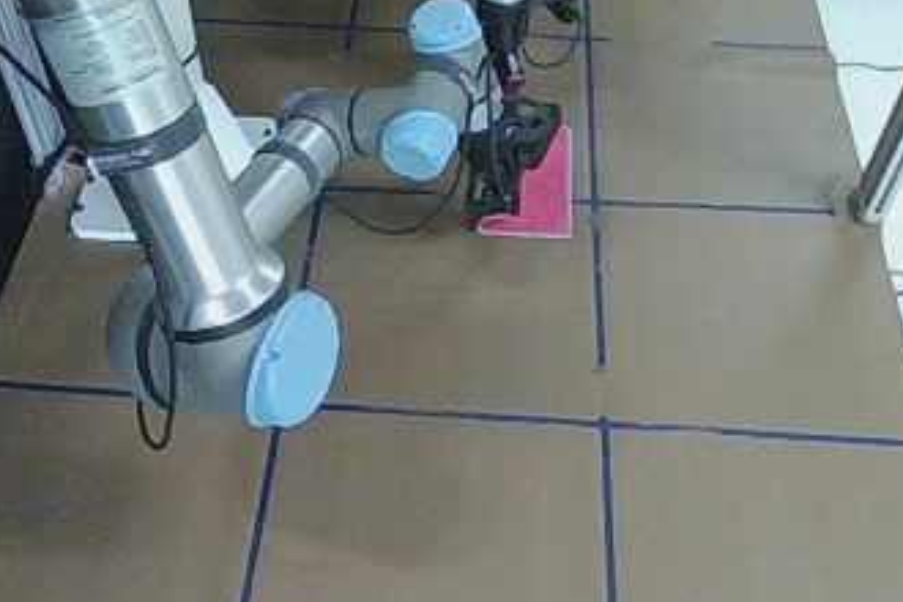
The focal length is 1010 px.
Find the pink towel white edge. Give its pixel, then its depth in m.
(545, 212), 1.435 m
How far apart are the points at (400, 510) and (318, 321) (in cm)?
36.9
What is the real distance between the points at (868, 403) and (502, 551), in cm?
51.3
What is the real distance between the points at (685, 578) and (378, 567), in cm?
34.0
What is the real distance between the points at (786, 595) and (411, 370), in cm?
51.8
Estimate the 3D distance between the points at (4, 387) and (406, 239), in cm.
56.7
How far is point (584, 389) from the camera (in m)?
1.27
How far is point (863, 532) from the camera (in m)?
1.15
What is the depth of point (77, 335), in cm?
131.6
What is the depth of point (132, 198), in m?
0.75
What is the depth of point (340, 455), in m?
1.21
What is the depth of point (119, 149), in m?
0.71
